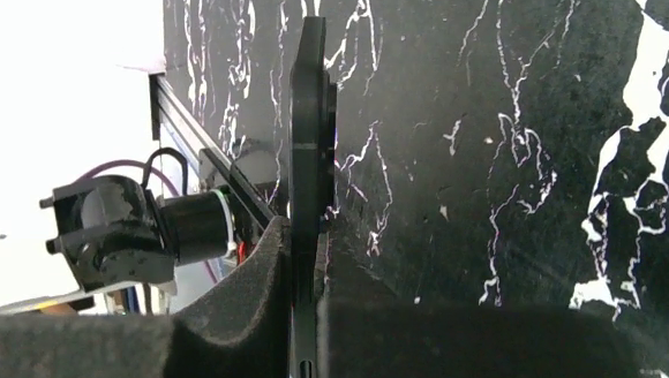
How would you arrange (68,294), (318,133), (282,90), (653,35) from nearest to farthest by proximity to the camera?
1. (318,133)
2. (653,35)
3. (282,90)
4. (68,294)

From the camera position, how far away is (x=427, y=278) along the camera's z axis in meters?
0.244

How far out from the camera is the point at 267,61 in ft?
1.193

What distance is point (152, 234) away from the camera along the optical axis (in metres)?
0.396

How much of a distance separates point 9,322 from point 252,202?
0.409m

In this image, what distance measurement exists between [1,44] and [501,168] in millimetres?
607

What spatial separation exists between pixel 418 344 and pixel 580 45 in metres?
0.155

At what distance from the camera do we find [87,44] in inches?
24.14

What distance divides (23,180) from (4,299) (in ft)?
1.136

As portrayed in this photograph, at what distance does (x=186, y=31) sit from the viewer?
529mm

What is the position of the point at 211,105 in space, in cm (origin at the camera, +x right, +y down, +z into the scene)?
(-12.2, -8.3, 49.5)

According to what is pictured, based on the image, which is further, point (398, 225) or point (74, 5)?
point (74, 5)

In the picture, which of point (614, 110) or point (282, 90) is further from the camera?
point (282, 90)

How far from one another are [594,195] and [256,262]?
0.384ft

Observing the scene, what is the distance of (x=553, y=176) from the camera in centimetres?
17.5

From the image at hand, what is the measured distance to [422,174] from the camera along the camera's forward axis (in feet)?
0.768

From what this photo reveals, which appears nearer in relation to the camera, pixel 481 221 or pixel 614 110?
pixel 614 110

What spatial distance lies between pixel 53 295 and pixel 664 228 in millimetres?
395

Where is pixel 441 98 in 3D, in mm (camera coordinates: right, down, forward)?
(46, -39, 216)

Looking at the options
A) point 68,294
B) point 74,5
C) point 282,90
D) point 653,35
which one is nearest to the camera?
point 653,35

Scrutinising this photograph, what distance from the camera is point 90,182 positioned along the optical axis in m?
0.403

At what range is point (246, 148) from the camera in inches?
16.84

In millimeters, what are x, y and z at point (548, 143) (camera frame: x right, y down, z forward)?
(75, -16, 174)
